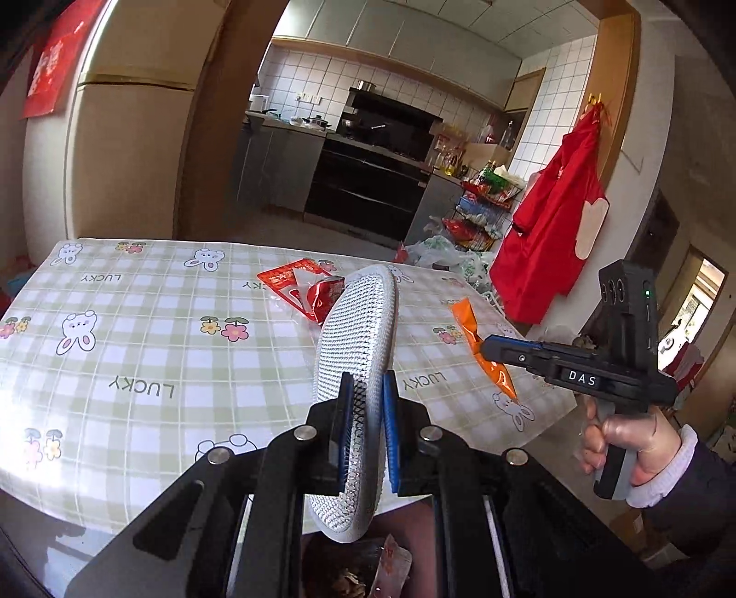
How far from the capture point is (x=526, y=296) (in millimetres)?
982

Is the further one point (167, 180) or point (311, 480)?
point (167, 180)

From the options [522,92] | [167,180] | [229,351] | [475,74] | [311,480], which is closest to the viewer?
[311,480]

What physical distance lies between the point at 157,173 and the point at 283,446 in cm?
95.6

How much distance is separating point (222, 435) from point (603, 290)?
417mm

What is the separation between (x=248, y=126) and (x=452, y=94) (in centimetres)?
204.9

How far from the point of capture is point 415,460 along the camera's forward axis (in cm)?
7.4

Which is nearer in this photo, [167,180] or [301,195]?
[167,180]

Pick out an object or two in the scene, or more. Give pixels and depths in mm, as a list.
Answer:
- grey insole [357,350]: 131 mm
- bench [138,350]: 286 mm

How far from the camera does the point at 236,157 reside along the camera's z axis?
124.4 cm

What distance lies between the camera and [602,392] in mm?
131

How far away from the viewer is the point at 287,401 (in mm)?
325

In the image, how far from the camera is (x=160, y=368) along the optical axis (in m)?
0.28

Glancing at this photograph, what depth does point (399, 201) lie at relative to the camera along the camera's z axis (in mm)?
2236

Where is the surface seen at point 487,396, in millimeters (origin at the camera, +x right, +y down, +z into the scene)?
(216, 161, 451)

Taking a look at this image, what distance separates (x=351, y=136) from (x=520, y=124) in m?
1.41

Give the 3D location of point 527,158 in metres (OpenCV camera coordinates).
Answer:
(1.100, -1.004, 1.511)

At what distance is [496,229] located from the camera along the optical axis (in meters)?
1.69
